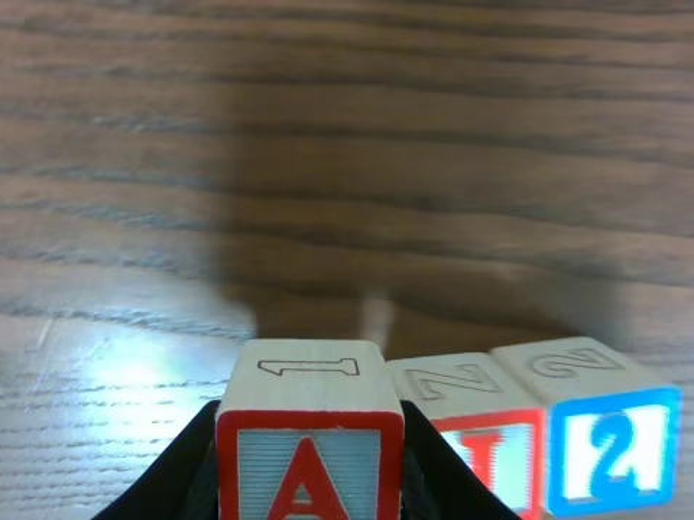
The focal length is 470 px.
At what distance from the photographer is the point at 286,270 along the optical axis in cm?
11.9

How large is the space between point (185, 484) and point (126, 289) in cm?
6.7

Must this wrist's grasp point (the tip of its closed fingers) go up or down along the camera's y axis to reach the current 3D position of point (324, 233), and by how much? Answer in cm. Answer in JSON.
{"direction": "up", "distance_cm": 4.1}

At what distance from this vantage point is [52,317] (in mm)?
112

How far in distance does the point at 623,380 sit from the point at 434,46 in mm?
88

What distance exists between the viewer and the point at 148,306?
116 mm

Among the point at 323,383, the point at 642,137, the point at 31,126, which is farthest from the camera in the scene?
the point at 642,137

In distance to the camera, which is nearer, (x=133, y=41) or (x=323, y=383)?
(x=323, y=383)

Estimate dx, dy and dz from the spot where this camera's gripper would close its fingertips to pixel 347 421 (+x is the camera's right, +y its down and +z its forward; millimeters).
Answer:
(9, -9, -22)

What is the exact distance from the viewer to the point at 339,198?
0.118 m

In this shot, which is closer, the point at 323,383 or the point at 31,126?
the point at 323,383

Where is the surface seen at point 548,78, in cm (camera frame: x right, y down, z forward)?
(4.9, -4.5, 12.0)

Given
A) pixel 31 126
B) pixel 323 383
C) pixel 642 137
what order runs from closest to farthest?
pixel 323 383, pixel 31 126, pixel 642 137

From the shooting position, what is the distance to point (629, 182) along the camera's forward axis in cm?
12.9

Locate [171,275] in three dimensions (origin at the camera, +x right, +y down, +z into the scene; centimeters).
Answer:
(-4.4, 0.4, 11.5)

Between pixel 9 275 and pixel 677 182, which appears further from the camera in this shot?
pixel 677 182

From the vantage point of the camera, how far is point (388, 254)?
123 mm

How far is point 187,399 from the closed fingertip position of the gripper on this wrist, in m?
0.043

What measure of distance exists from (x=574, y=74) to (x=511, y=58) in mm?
17

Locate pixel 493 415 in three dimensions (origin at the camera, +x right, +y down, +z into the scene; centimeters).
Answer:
(3.1, 3.3, 10.2)

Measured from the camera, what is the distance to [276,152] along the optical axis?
4.45 inches

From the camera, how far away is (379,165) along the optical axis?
4.63 inches

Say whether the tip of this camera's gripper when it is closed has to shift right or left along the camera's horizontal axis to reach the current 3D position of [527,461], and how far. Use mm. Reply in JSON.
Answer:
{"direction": "right", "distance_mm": 48}

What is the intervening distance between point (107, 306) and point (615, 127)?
13.7 cm

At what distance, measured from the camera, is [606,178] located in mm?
128

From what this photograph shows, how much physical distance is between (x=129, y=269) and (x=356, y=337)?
0.061m

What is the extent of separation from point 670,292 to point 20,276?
0.566 feet
